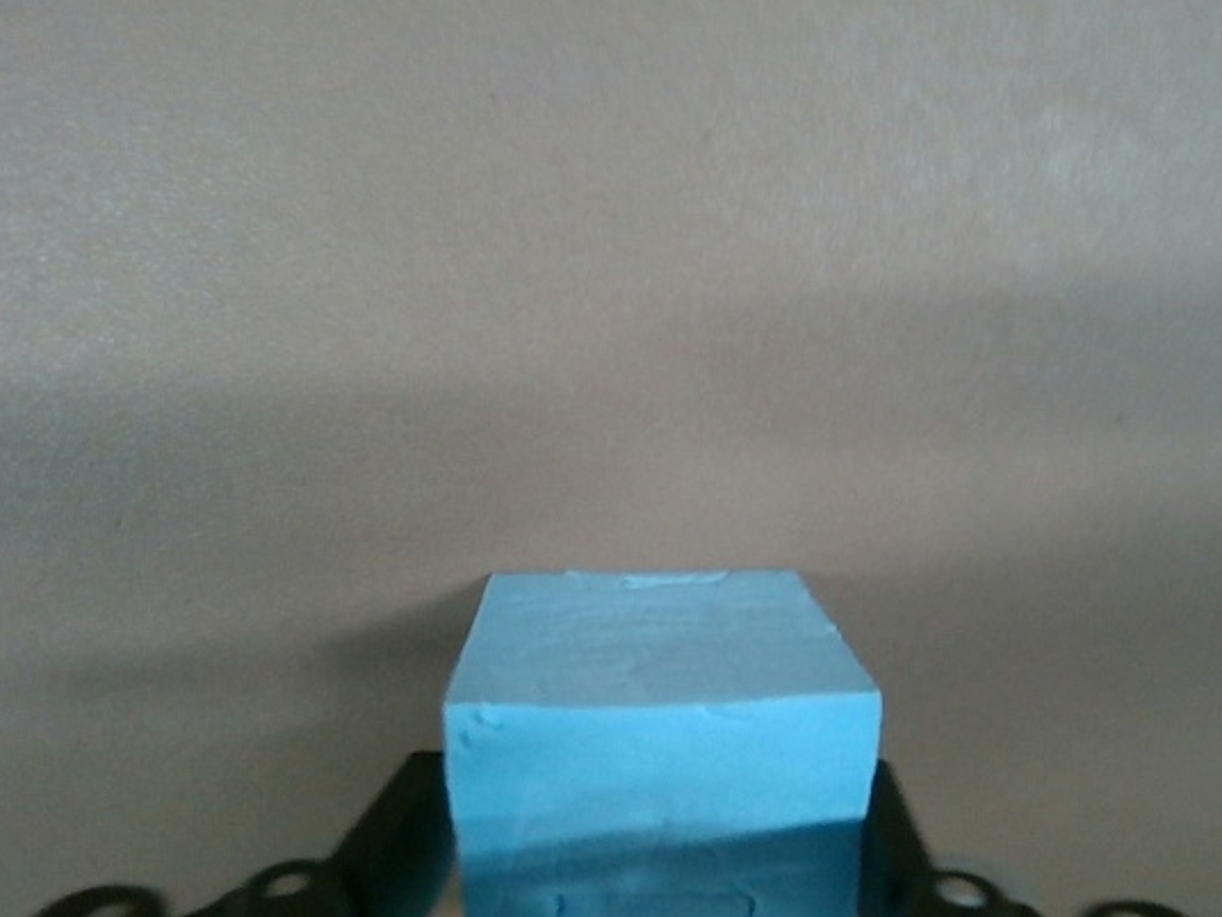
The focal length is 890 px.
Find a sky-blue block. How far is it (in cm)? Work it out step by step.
Pixel: (664, 735)
Endpoints: (453, 803), (868, 798)
Span in the image = sqrt((868 - 453)^2 + (803 - 798)^2) = 415 px
True span ≈ 5.9 cm
Distance from the camera = focal length * true span / span in the image = 890 * 5.9 / 415 = 12.7 cm
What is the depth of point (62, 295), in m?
0.147
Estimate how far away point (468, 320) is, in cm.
15.8
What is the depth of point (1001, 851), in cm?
19.4
